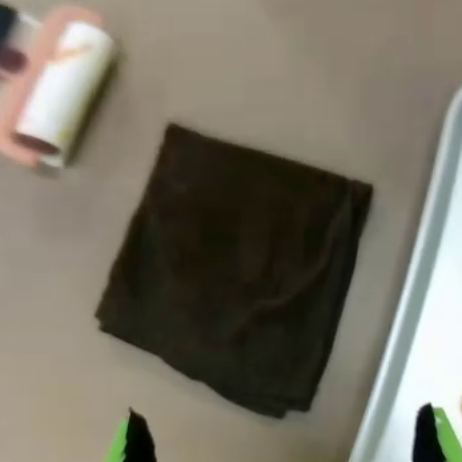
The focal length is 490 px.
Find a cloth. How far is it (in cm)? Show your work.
Pixel: (237, 262)
Endpoints: (197, 380), (272, 154)
Apparent span = √((272 − 197)² + (380 − 154)²) = 238 px
Actual span ≈ 16.5 cm
Depth = focal length × actual span / apparent span = 490 × 16.5 / 238 = 34.0 cm
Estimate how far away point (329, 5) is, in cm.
36.0
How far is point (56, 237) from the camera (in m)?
0.37
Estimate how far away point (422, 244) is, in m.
0.29
